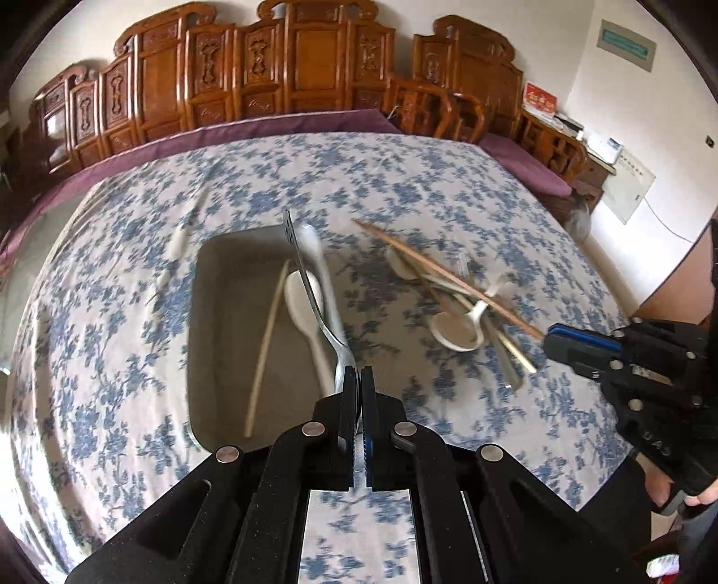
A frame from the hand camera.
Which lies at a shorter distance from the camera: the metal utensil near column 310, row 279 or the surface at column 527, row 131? The metal utensil near column 310, row 279
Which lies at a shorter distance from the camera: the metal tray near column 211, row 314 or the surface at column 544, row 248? The metal tray near column 211, row 314
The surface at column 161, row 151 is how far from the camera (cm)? Approx. 72.9 cm
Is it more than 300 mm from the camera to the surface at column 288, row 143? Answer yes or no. Yes
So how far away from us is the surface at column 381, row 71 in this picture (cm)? Approx. 91.3 cm
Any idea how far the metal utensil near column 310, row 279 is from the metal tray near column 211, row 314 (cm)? Approx. 10.6 cm
